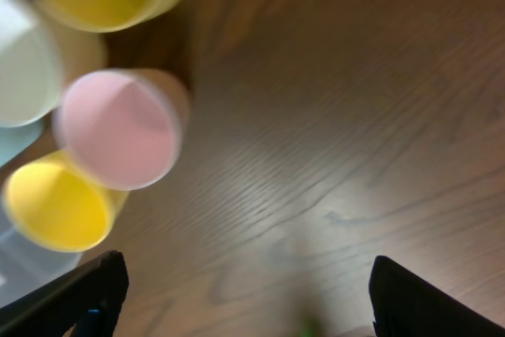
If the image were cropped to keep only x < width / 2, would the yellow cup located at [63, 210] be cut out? No.
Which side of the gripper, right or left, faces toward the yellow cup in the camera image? Left.
